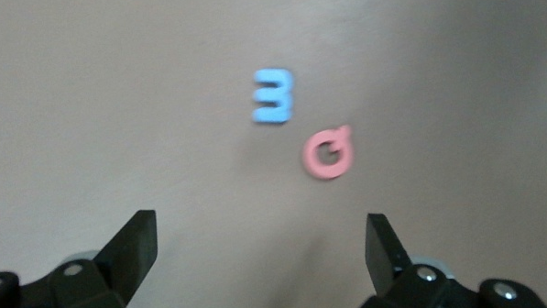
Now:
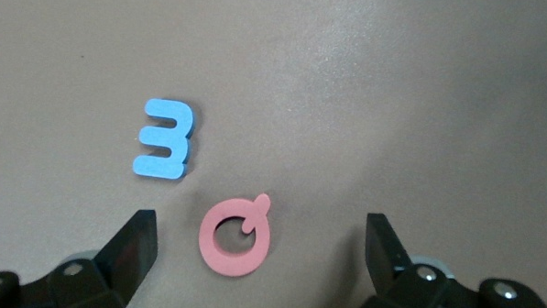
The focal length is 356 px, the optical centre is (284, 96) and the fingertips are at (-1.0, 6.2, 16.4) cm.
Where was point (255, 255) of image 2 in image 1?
[343, 163]
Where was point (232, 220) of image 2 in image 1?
[325, 143]
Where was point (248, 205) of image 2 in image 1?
[335, 133]
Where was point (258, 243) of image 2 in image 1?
[345, 155]
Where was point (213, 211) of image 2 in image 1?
[312, 139]
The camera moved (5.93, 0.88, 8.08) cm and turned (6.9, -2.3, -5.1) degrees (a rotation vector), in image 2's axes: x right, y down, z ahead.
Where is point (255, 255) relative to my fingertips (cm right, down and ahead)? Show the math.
Match in image 1: (343, 163)
Lens distortion: small
Without the rotation = (343, 163) rotated by (-6.9, 2.3, 5.1) degrees = (351, 215)
Parallax in x = 351 - 255 = 96 px
Pixels from centre = 351 - 284 = 67 px
Depth = (focal length × move right - pixels from centre × move ahead) / parallax = (356 × 5.93 - 67 × 8.08) / 96 = (2111.08 - 541.36) / 96 = 1569.72 / 96 = 16.4 cm
Right of the camera = (x - centre x) × depth / focal length = (255 - 284) × 16.4 / 356 = -1.3 cm
Down from the camera = (y - centre y) × depth / focal length = (255 - 96) × 16.4 / 356 = 7.3 cm
Offset = (right, down, depth) - fingertips = (-1.3, 7.3, 16.4) - (-1.0, 6.2, 16.4) = (-0.3, 1.1, 0.0) cm
If I closed now, would that point be between the fingertips? maybe
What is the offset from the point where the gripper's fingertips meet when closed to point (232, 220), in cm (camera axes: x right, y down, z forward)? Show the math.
Match in image 1: (325, 143)
Lens distortion: small
Without the rotation = (325, 143) rotated by (-6.9, 2.3, 5.1) degrees = (334, 192)
Parallax in x = 334 - 232 = 102 px
Pixels from centre = 334 - 284 = 50 px
Depth = (focal length × move right - pixels from centre × move ahead) / parallax = (356 × 5.93 - 50 × 8.08) / 102 = (2111.08 - 404) / 102 = 1707.08 / 102 = 16.7 cm
Right of the camera = (x - centre x) × depth / focal length = (232 - 284) × 16.7 / 356 = -2.4 cm
Down from the camera = (y - centre y) × depth / focal length = (220 - 96) × 16.7 / 356 = 5.8 cm
Offset = (right, down, depth) - fingertips = (-2.4, 5.8, 16.7) - (-1.0, 6.2, 16.4) = (-1.4, -0.4, 0.3) cm
If I closed now, would that point be between the fingertips? yes
